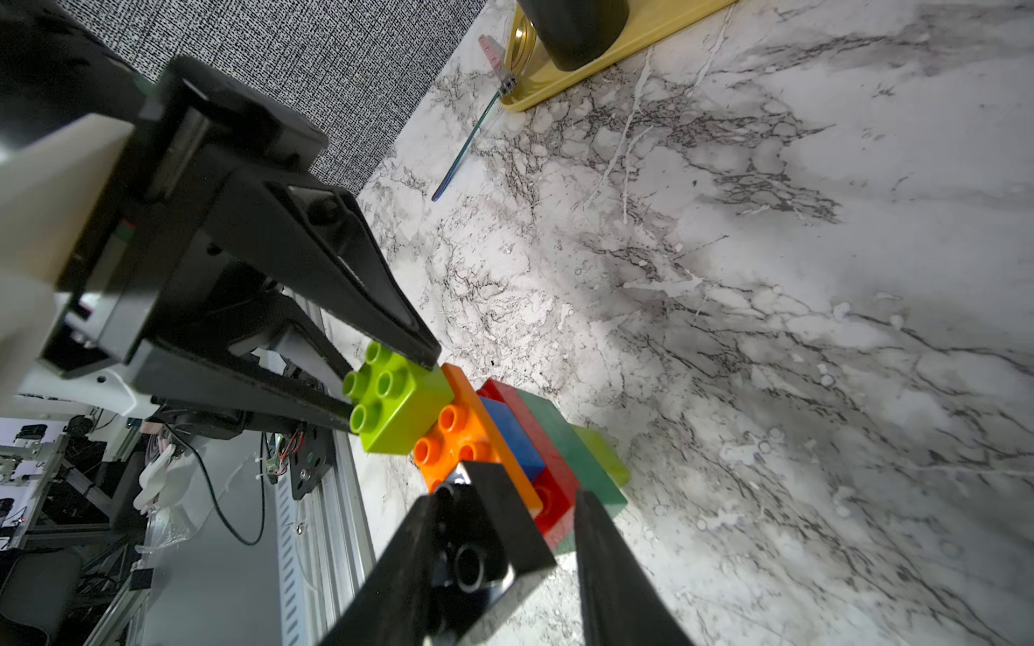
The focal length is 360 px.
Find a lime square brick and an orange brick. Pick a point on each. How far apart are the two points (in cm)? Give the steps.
Lime square brick: at (400, 395), depth ≈ 12.7 cm
Orange brick: at (465, 436), depth ≈ 13.0 cm
Offset across the image ≈ 2.7 cm
Depth offset = 13.0 - 12.7 = 0.3 cm
Straight-line distance = sqrt(offset across the image^2 + depth offset^2) = sqrt(2.7^2 + 0.3^2) = 2.7 cm
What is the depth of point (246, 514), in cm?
46.6
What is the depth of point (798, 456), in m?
0.166
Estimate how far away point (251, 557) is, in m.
0.426
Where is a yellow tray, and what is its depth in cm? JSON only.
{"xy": [547, 84], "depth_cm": 35.5}
